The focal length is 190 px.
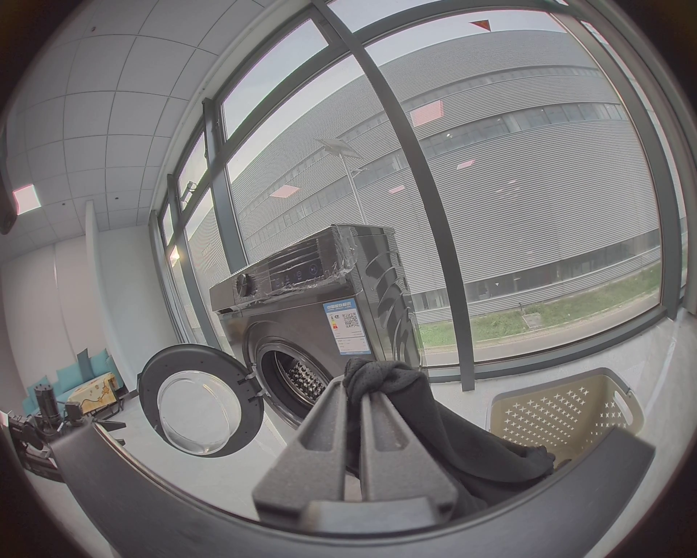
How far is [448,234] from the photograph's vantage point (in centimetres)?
68.2

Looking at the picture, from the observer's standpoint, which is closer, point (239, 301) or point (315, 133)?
point (239, 301)

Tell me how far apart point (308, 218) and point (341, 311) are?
0.917 meters

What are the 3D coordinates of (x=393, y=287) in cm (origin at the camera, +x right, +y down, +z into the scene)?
(11.7, 2.4, 49.2)

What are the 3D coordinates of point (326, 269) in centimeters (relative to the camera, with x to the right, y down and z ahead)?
(-3.9, -1.5, 32.0)

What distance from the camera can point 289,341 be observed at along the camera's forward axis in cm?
44.1

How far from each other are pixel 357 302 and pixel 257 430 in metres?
0.669

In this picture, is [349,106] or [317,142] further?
[317,142]

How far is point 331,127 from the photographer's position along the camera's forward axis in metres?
0.904

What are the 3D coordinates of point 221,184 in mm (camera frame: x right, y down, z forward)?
(-1159, -858, 1408)

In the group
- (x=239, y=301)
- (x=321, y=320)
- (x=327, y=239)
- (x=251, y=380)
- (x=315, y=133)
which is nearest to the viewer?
(x=327, y=239)

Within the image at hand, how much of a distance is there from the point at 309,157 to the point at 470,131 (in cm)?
87.9

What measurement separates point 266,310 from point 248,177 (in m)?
1.400

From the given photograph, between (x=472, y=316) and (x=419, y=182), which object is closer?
(x=419, y=182)

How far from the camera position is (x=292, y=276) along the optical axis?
36.3 centimetres

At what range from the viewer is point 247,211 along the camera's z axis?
1390mm

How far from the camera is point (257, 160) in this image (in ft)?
4.036

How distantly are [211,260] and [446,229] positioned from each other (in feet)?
7.186

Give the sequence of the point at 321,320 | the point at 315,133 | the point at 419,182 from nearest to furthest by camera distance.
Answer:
the point at 321,320
the point at 419,182
the point at 315,133

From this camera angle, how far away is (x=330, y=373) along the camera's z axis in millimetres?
402

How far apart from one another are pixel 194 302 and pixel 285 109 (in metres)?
2.621

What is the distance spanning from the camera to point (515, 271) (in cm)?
66.2

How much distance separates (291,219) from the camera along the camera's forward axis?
1.182 m
